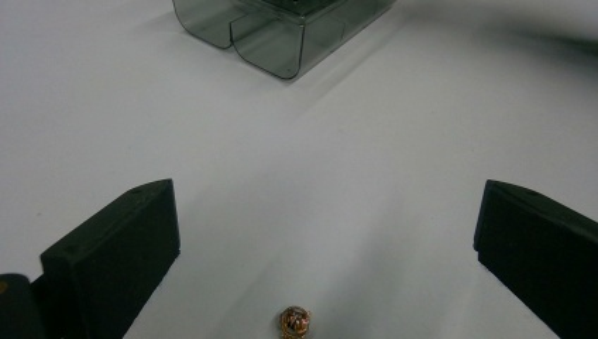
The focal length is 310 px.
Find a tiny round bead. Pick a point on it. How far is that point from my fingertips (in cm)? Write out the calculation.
Where the fingertips would meet: pixel (325, 189), depth ≈ 11.4 cm
Tiny round bead: pixel (295, 319), depth ≈ 12.2 cm
Forward = object depth − fingertip depth = 12.2 − 11.4 = 0.8 cm
Right of the fingertips ≈ -1.1 cm
Down from the fingertips ≈ 5.3 cm
Straight-line distance = √(forward² + right² + down²) = √(0.8² + (-1.1)² + 5.3²) = 5.5 cm
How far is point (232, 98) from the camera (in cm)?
20.8
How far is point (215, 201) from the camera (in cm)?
15.7
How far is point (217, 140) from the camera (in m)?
0.184
